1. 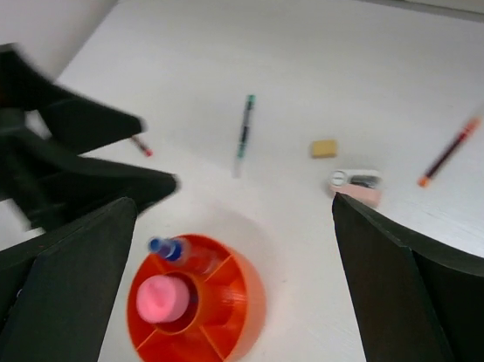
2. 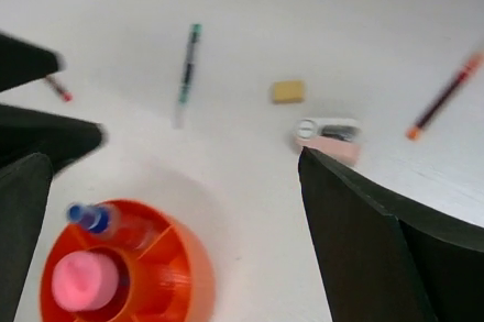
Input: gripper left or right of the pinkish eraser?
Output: Right.
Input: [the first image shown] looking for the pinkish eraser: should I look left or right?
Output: Left.
